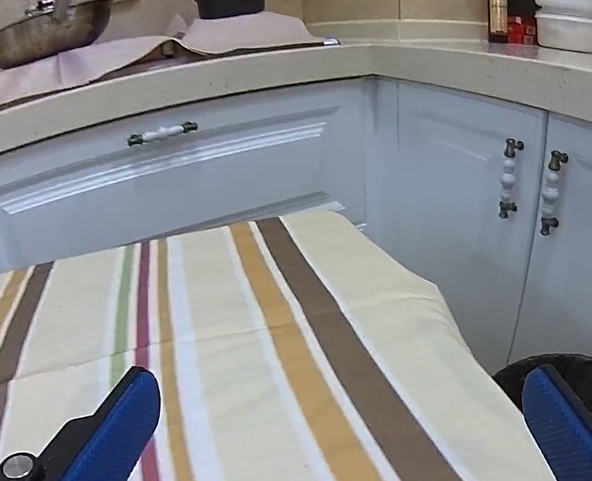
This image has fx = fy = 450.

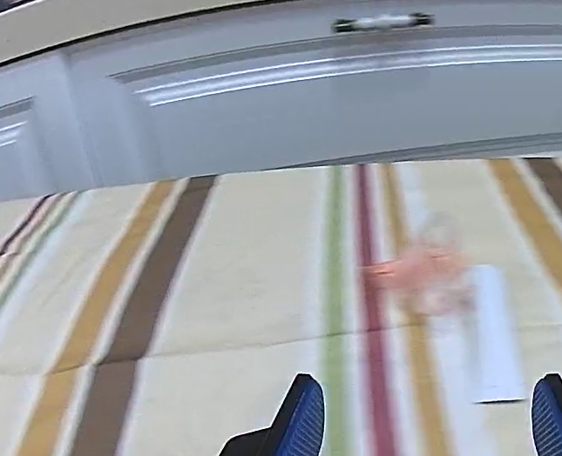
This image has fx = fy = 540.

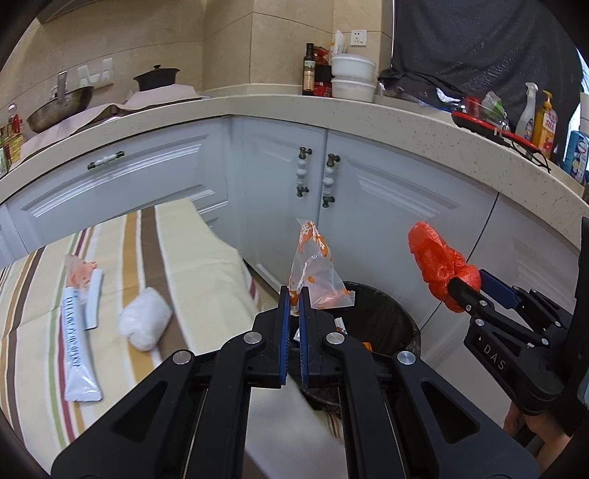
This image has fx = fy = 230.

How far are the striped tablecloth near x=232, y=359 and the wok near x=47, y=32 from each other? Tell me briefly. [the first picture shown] About 745 millimetres apart.
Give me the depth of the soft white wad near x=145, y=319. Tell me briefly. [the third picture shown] Approximately 149 millimetres.
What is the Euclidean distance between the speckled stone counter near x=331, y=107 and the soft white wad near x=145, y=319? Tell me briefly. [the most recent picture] Approximately 410 millimetres.
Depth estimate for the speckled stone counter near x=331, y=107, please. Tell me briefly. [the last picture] 356 millimetres or so.
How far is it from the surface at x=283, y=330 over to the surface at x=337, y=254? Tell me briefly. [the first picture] It's about 127 millimetres.
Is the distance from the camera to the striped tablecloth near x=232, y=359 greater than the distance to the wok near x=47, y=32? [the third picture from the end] No.
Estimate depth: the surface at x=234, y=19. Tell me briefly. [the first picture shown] The surface at x=234, y=19 sits about 857 millimetres away.
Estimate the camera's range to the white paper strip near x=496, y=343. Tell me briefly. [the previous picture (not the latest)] It's 238 millimetres away.
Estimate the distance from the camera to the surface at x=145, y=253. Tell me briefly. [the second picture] The surface at x=145, y=253 sits about 371 millimetres away.
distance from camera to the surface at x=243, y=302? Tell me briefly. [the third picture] The camera is 216 millimetres from the surface at x=243, y=302.
